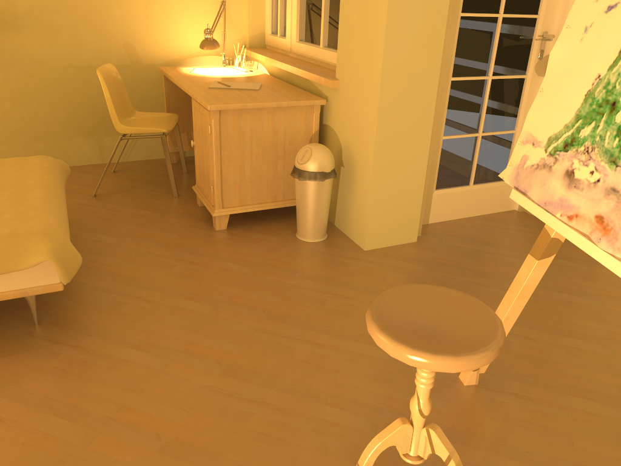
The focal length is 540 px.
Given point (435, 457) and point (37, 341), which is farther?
point (37, 341)

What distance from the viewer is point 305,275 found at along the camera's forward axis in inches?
104

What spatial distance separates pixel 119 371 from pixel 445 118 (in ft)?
7.08

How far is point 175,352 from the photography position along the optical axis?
2.07 metres

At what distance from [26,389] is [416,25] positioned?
221cm

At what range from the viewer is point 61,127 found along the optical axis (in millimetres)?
3891

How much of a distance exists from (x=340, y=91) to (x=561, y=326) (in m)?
1.61

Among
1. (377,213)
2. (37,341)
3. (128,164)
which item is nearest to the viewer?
(37,341)

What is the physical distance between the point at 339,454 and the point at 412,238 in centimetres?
161

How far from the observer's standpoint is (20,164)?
106 inches

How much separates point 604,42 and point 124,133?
2.75 m

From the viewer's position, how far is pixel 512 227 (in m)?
3.30

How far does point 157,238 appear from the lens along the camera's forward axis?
2967 mm

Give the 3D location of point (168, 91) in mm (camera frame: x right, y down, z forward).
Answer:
(-1043, -1034, 3943)

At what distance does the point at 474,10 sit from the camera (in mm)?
2856

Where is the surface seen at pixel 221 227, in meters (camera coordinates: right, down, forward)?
(-0.51, -0.03, 3.09)

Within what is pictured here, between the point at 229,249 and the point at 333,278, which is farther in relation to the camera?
the point at 229,249

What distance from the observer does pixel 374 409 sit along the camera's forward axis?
1.83 meters

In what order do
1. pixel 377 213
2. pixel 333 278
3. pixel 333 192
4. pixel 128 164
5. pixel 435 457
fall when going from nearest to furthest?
pixel 435 457 → pixel 333 278 → pixel 377 213 → pixel 333 192 → pixel 128 164

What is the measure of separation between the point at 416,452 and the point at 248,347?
810mm

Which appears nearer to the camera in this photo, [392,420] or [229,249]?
[392,420]

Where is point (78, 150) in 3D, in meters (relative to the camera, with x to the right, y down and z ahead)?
(-1.72, -0.62, 4.00)

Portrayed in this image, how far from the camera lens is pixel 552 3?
9.95 feet
